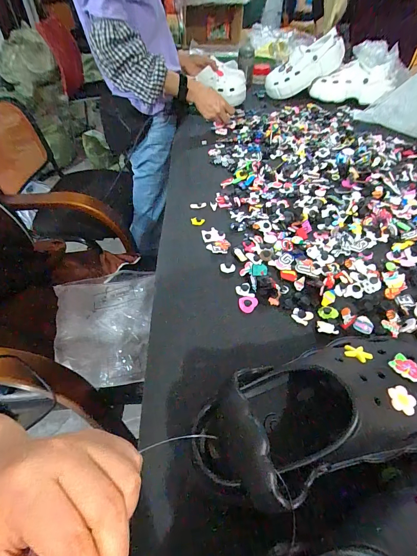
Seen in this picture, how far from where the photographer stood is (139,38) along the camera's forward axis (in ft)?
2.363

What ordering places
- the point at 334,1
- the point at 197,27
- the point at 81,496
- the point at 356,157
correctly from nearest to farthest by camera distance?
the point at 81,496 < the point at 356,157 < the point at 334,1 < the point at 197,27

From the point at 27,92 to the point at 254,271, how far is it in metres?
2.271

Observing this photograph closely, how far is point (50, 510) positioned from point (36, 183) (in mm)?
2091

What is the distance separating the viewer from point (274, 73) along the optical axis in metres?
1.100

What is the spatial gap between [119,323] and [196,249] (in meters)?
0.424

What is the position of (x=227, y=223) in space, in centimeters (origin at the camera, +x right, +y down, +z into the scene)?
(3.7, -10.4, 57.8)

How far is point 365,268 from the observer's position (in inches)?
19.08

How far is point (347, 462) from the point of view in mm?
259

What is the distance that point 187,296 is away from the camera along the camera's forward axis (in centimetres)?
48.3

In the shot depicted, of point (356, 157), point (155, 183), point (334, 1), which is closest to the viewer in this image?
point (356, 157)

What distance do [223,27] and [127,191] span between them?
5.463ft

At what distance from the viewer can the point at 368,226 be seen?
55.4 cm

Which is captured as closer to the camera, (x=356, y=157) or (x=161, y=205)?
(x=356, y=157)

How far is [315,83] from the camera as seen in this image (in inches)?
41.51

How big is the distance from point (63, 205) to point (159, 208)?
0.314 meters

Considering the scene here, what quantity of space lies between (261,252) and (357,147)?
19.35 inches

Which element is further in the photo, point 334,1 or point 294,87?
point 334,1

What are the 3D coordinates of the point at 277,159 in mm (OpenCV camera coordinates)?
(173, -296, 757)

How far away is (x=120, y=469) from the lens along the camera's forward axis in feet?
0.557

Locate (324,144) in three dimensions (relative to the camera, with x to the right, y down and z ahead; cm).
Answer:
(30.3, -35.1, 79.2)

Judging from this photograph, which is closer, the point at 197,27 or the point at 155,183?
the point at 155,183

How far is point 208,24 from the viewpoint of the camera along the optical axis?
72.70 inches
